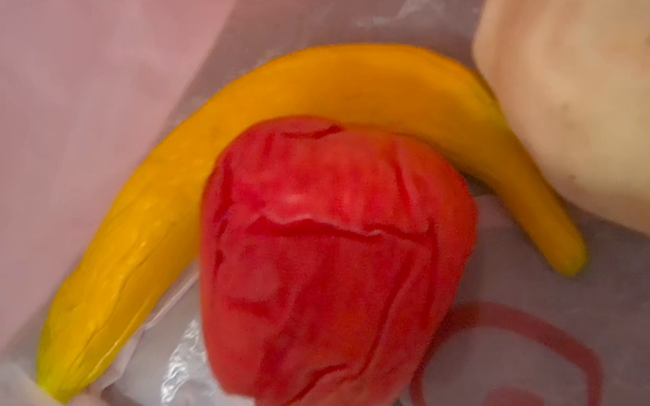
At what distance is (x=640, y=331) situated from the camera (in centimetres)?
11.7

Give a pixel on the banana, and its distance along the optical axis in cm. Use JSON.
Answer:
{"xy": [166, 221], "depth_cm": 15.3}

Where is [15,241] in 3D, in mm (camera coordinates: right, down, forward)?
(-152, 19, 220)

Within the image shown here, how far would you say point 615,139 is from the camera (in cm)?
8.5

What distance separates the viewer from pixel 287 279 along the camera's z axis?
9.1cm

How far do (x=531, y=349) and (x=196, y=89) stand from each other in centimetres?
15.4

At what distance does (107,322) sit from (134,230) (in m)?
0.035

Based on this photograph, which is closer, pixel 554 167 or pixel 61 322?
pixel 554 167

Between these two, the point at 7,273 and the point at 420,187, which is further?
the point at 7,273

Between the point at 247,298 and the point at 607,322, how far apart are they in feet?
0.316

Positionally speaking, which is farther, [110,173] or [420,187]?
[110,173]

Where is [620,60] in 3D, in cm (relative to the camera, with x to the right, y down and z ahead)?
(5.1, -2.3, 8.2)

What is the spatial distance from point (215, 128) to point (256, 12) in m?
0.065

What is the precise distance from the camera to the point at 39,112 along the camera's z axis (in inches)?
9.08

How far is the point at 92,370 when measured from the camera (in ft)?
0.556

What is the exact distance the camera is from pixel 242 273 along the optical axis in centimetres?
9.4

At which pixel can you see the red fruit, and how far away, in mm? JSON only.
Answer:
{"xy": [326, 277], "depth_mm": 90}

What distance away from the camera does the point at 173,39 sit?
0.668ft

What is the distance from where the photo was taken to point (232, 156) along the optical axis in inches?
4.09
